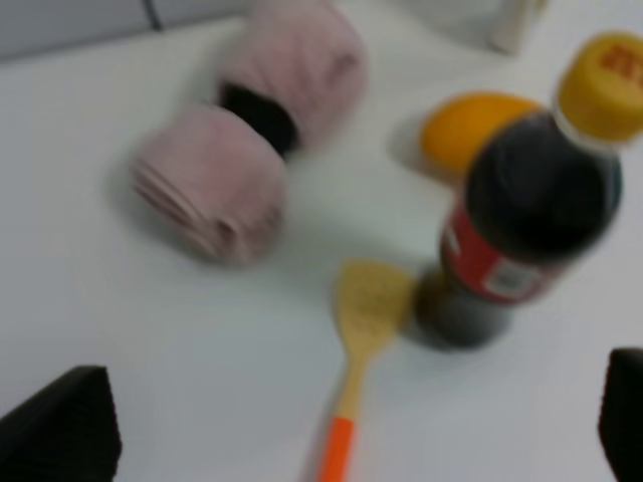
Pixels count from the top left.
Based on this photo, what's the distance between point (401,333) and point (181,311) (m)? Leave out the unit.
0.135

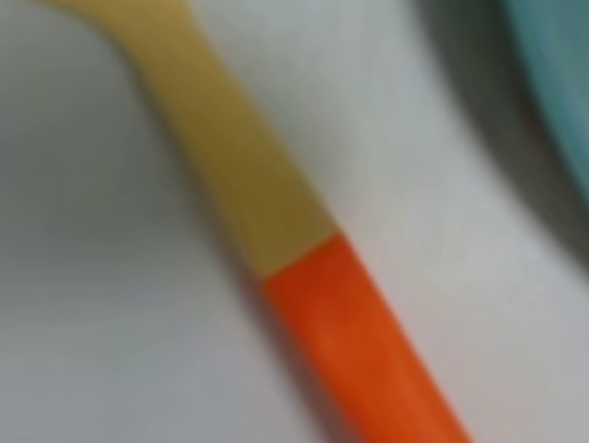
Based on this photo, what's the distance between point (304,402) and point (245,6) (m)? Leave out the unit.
0.062

